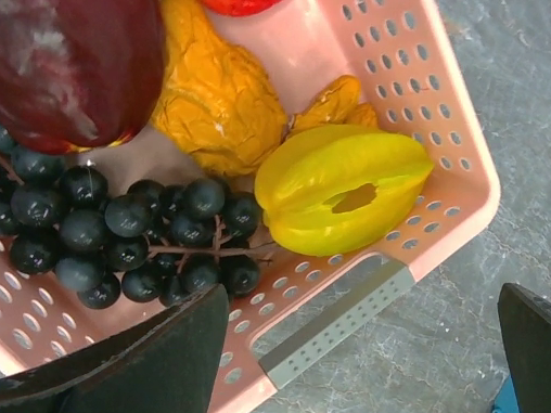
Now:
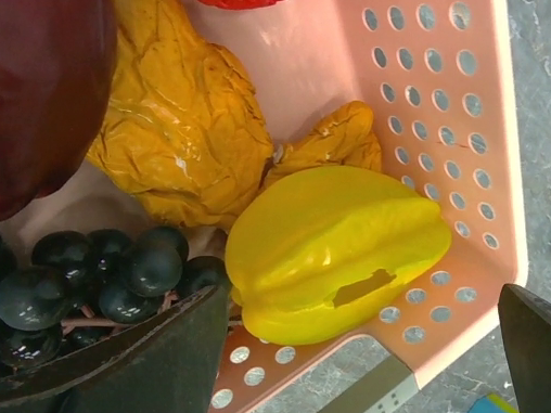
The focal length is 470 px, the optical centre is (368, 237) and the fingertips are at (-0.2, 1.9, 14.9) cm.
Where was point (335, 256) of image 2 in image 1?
[331, 175]
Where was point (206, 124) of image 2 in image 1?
[232, 97]
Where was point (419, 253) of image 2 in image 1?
[399, 172]
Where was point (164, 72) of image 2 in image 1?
[200, 62]
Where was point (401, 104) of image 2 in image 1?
[381, 72]
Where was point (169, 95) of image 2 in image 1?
[205, 78]
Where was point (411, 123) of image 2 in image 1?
[390, 84]
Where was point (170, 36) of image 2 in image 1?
[202, 38]
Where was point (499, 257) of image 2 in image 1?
[473, 176]
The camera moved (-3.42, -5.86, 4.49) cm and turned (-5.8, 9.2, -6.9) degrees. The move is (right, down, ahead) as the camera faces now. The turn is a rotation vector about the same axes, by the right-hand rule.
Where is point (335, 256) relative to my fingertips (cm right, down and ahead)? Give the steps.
In image 1: (331, 175)
Lens distortion: small
Corrected for the turn = (331, 175) rotated by (5.8, -9.2, 6.9) degrees = (263, 115)
Shift in y = 115 − 256 = -141 px
Pixels from centre = 115 − 237 = -122 px
Depth = (focal length × move down − pixels from centre × move ahead) ÷ shift = (470 × (-5.86) − (-122) × 4.49) ÷ (-141) = (-2754.2 − (-547.78)) ÷ (-141) = -2206.42 ÷ (-141) = 15.6 cm
Right of the camera = (x − centre x) × depth ÷ focal length = (335 − 368) × 15.6 ÷ 470 = -1.1 cm
Down from the camera = (y − centre y) × depth ÷ focal length = (256 − 237) × 15.6 ÷ 470 = 0.6 cm
Offset = (right, down, depth) − fingertips = (-1.1, 0.6, 15.6) − (-0.2, 1.9, 14.9) = (-0.9, -1.3, 0.7) cm
Between the fingers? maybe
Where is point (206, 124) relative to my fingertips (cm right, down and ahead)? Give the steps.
In image 1: (232, 97)
Lens distortion: small
Corrected for the turn = (232, 97) rotated by (5.8, -9.2, 6.9) degrees = (161, 11)
Shift in y = 11 − 124 = -113 px
Pixels from centre = 11 − 237 = -226 px
Depth = (focal length × move down − pixels from centre × move ahead) ÷ shift = (470 × (-5.86) − (-226) × 4.49) ÷ (-113) = (-2754.2 − (-1014.74)) ÷ (-113) = -1739.46 ÷ (-113) = 15.4 cm
Right of the camera = (x − centre x) × depth ÷ focal length = (206 − 368) × 15.4 ÷ 470 = -5.3 cm
Down from the camera = (y − centre y) × depth ÷ focal length = (124 − 237) × 15.4 ÷ 470 = -3.7 cm
Offset = (right, down, depth) − fingertips = (-5.3, -3.7, 15.4) − (-0.2, 1.9, 14.9) = (-5.1, -5.6, 0.5) cm
Between the fingers? no
